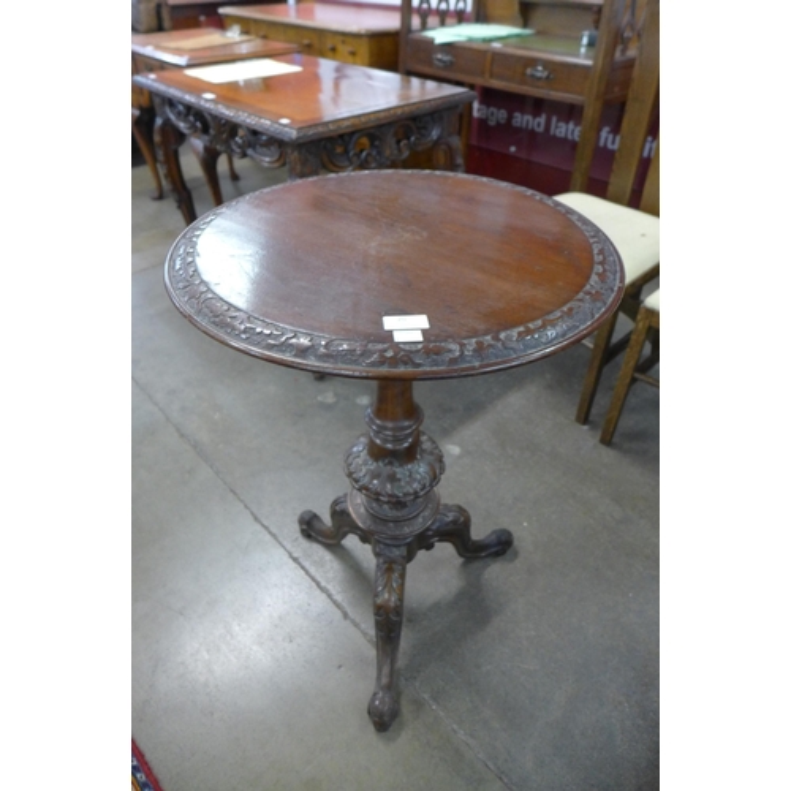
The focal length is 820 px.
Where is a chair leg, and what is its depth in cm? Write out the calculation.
Location: (627, 372)
Edge pixels: (603, 443), (649, 309)
Span in the image = √((649 − 603)² + (443 − 309)²) = 142 px
Actual span ≈ 29.5 cm
Depth = focal length × actual span ÷ span in the image = 820 × 29.5 ÷ 142 = 170.4 cm
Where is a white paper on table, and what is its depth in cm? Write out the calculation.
Location: (241, 70)
Edge pixels: (185, 73), (301, 67)
Span in the image = √((301 − 185)² + (73 − 67)²) = 116 px
Actual span ≈ 31.5 cm
Depth = focal length × actual span ÷ span in the image = 820 × 31.5 ÷ 116 = 222.7 cm
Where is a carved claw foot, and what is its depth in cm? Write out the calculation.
Location: (462, 537)
Edge pixels: (429, 527), (511, 546)
Span in the image = √((511 − 429)² + (546 − 527)²) = 84 px
Actual span ≈ 15.8 cm
Depth = focal length × actual span ÷ span in the image = 820 × 15.8 ÷ 84 = 154.2 cm
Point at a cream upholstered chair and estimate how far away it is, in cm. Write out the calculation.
Location: (638, 276)
Edge pixels: (584, 421), (625, 206)
Span in the image = √((625 − 584)² + (421 − 206)²) = 219 px
Actual span ≈ 48.2 cm
Depth = focal length × actual span ÷ span in the image = 820 × 48.2 ÷ 219 = 180.5 cm
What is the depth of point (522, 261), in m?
1.24
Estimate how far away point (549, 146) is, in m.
2.74
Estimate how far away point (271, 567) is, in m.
1.61
